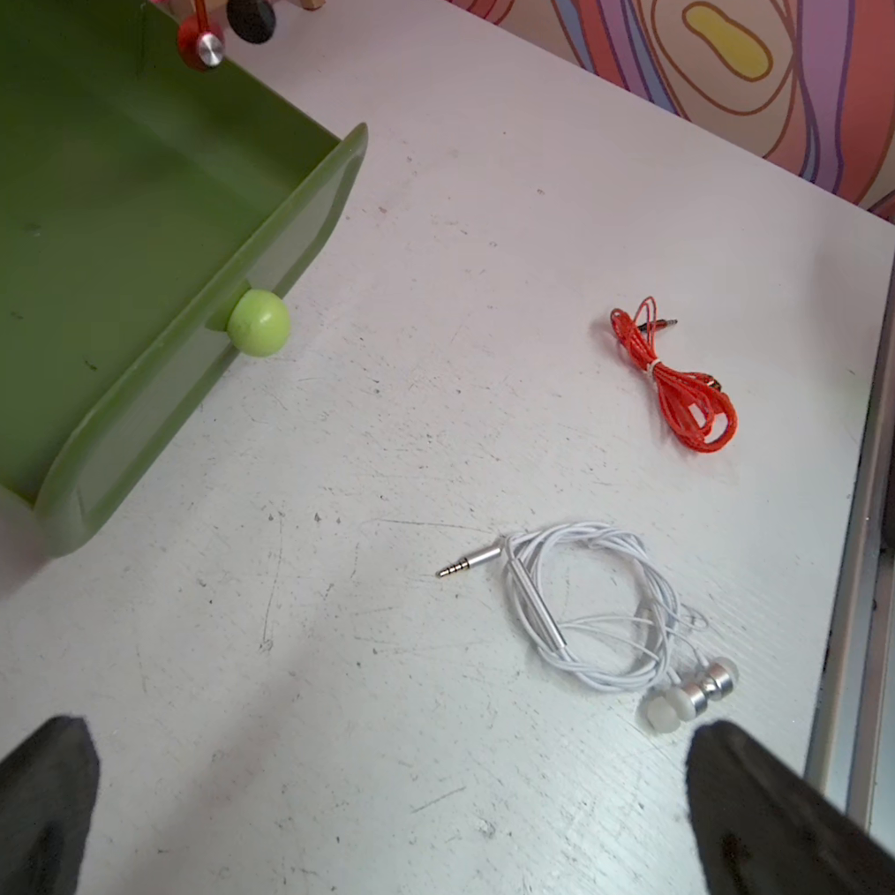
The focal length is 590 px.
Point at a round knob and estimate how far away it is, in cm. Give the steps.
Location: (257, 327)
Opposite edges: (245, 353), (275, 294)
Size in pixels = sqrt((275 - 245)^2 + (353 - 294)^2) = 66 px
Real size: about 2.3 cm
Distance from the camera = focal length * real size / size in pixels = 590 * 2.3 / 66 = 20.6 cm
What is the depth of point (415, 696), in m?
0.230
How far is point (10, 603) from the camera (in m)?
0.224
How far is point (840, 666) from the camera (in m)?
0.268
